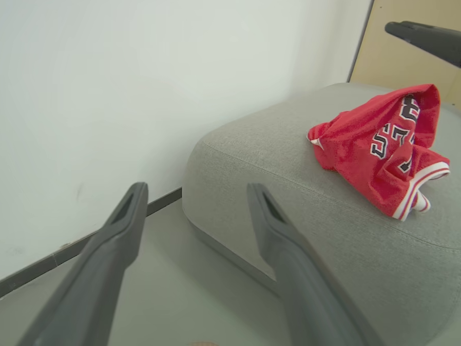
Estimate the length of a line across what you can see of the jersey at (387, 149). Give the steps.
Actual size ≈ 17.9 cm
Edges: (367, 102), (414, 209)
Size in the image = sqrt((414 - 367)^2 + (209 - 102)^2) = 117 px
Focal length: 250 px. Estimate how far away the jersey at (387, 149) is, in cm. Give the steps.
Distance from the camera = focal length * actual size / size in the image = 250 * 17.9 / 117 = 38.2 cm
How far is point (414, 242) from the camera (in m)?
0.35
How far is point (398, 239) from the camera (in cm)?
35.6
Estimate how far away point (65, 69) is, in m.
0.50
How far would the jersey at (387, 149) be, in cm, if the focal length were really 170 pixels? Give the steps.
Distance from the camera = focal length * actual size / size in the image = 170 * 17.9 / 117 = 26.0 cm
